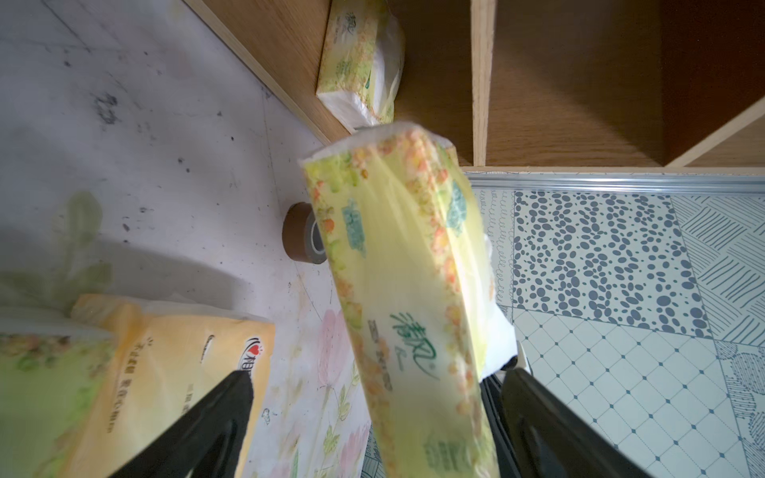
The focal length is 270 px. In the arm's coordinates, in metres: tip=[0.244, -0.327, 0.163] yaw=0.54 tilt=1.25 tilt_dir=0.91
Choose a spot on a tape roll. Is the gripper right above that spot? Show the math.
Tape roll: pixel (301, 236)
Going straight down, the gripper lands at: (377, 384)
Gap right in the image ≈ 0.124 m (measured in the arm's xy plane; from this camera angle, the point appears left of the landing spot)
Gap up in the image ≈ 0.030 m
Image right, in the arm's axes = (cos(yaw), sin(yaw)) = (cos(0.54), sin(0.54)) = (0.858, 0.514)
Image up, in the arm's axes = (-sin(yaw), cos(yaw)) = (-0.514, 0.858)
Move = gap right × image right + gap up × image up = 0.124 × (0.858, 0.514) + 0.030 × (-0.514, 0.858) = (0.091, 0.089) m
Goal = tip + move = (0.244, -0.327) + (0.091, 0.089) = (0.335, -0.238) m
Distance to move = √(0.091² + 0.089²) = 0.127 m
Lined up (within 0.02 m)? 0.127 ≥ 0.02, so no
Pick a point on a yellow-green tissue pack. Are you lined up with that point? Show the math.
Yellow-green tissue pack: pixel (362, 55)
Going straight down, the gripper lands at: (377, 384)
Gap right in the image ≈ 0.149 m (measured in the arm's xy plane; from this camera angle, the point appears left of the landing spot)
Gap up in the image ≈ 0.179 m
Image right, in the arm's axes = (cos(yaw), sin(yaw)) = (cos(0.54), sin(0.54)) = (0.858, 0.514)
Image up, in the arm's axes = (-sin(yaw), cos(yaw)) = (-0.514, 0.858)
Move = gap right × image right + gap up × image up = 0.149 × (0.858, 0.514) + 0.179 × (-0.514, 0.858) = (0.036, 0.230) m
Goal = tip + move = (0.244, -0.327) + (0.036, 0.230) = (0.280, -0.097) m
Distance to move = √(0.036² + 0.230²) = 0.233 m
Lined up (within 0.02 m)? 0.233 ≥ 0.02, so no
